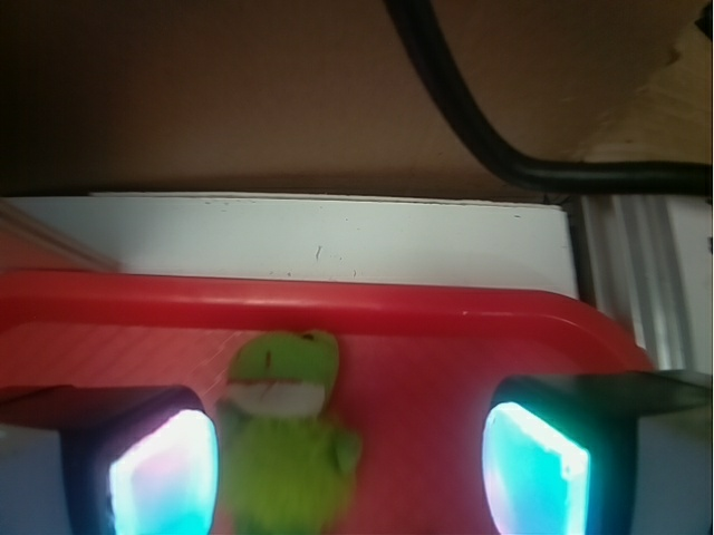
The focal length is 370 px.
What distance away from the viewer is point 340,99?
12.3 centimetres

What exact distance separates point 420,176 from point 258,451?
125 millimetres

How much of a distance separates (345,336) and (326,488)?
0.184ft

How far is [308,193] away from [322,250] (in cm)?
2.9

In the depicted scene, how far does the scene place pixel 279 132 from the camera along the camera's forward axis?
5.34 inches

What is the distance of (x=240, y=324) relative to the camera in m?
0.14

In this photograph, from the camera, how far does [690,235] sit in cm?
16.4

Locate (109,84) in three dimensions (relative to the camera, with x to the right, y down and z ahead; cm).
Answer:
(-7.3, -6.0, 11.0)

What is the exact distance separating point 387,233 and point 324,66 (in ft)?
0.25

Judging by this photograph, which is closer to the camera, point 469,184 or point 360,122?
point 360,122

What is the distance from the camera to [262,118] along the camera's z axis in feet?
0.42

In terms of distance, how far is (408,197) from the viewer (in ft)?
0.56

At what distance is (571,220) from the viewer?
16.8cm

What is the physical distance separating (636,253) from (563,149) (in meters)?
0.06

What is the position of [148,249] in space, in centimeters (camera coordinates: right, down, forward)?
(-8.2, -1.0, 15.6)

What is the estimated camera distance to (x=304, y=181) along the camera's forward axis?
0.534ft

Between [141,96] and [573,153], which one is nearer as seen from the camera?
[141,96]

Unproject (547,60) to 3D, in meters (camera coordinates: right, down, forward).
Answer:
(0.068, -0.069, 0.114)

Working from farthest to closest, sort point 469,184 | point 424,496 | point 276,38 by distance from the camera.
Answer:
point 469,184 → point 424,496 → point 276,38

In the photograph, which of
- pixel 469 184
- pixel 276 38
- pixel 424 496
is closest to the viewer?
pixel 276 38

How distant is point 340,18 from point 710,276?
204 mm

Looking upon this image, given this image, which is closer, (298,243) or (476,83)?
(476,83)

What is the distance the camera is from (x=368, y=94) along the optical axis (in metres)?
0.12
